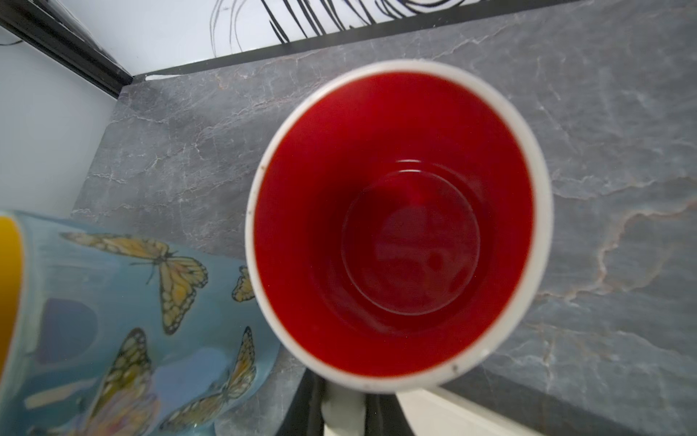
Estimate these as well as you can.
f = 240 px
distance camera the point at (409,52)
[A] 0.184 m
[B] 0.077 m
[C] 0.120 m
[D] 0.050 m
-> A
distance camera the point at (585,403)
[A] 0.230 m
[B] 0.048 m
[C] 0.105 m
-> C
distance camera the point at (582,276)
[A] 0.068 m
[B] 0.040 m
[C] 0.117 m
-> C
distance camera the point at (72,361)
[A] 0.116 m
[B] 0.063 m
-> B
